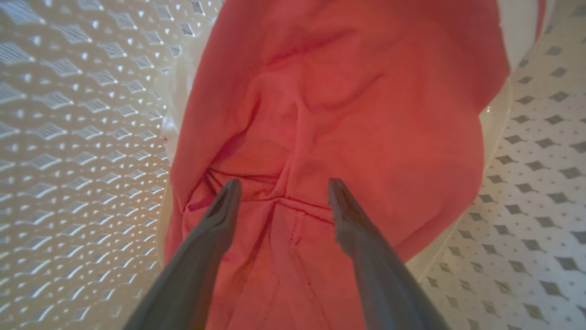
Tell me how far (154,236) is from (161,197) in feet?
0.100

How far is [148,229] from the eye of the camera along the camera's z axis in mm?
154

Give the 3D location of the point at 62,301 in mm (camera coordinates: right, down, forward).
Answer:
(-117, 73, 108)

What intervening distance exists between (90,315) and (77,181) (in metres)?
0.082

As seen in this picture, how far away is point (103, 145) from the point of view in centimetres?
10.9

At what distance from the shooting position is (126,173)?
0.410ft

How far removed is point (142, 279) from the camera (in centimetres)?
15.7

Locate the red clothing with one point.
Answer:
(348,115)

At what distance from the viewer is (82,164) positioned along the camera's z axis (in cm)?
10.1

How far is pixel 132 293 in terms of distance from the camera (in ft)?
0.487

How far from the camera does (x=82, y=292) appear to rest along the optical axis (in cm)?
11.8

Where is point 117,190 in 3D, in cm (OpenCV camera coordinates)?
(-9.6, 1.8, 12.3)

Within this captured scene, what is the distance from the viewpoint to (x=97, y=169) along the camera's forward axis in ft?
0.355
